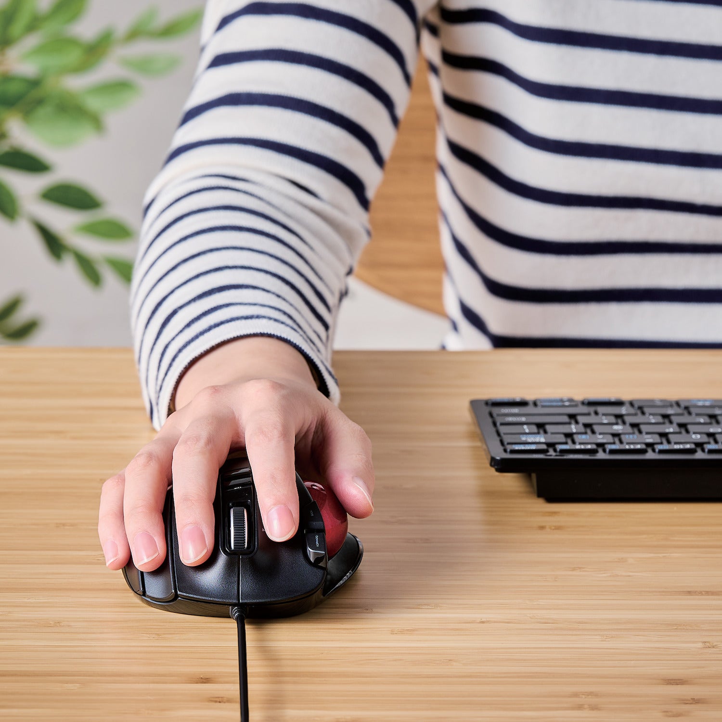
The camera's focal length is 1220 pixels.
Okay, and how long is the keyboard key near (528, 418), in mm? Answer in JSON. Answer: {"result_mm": 37}
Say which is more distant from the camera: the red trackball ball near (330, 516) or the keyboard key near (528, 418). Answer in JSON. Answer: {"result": "keyboard key"}
